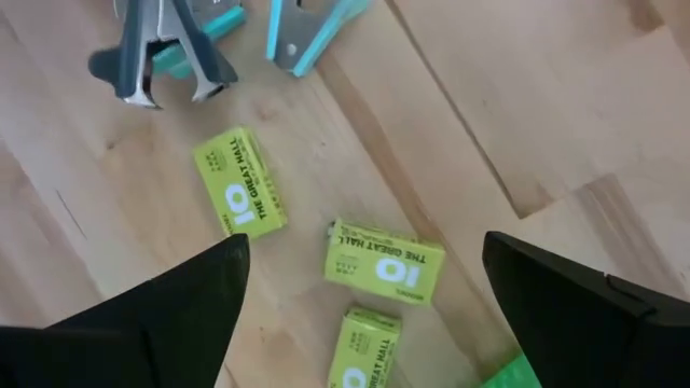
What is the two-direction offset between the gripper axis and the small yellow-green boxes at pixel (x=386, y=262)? 0.9 cm right and 3.1 cm down should do it.
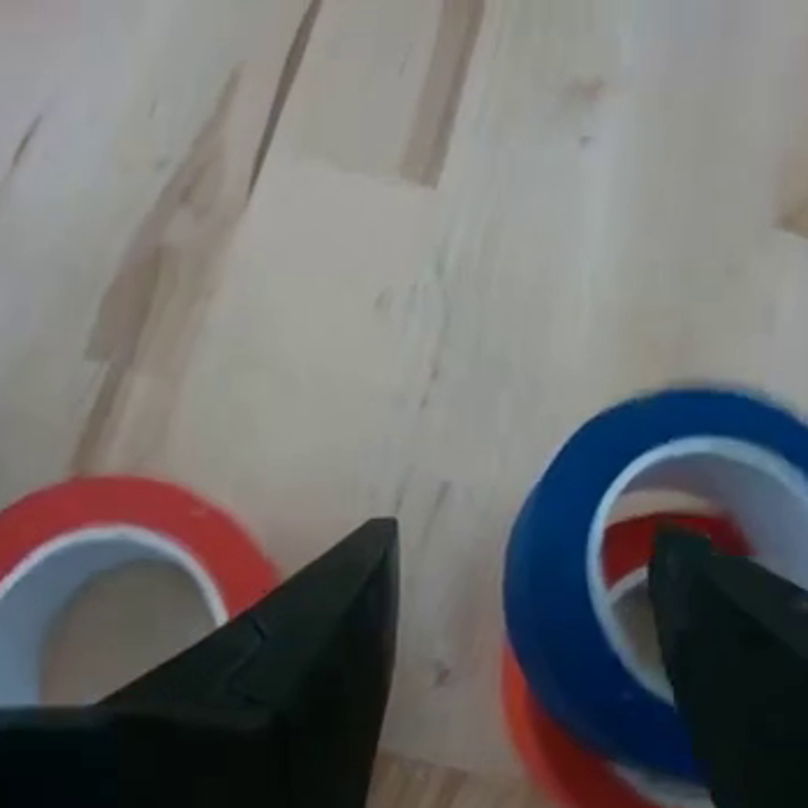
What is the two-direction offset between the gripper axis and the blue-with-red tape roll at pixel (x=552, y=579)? 0.6 cm right and 1.3 cm down should do it.
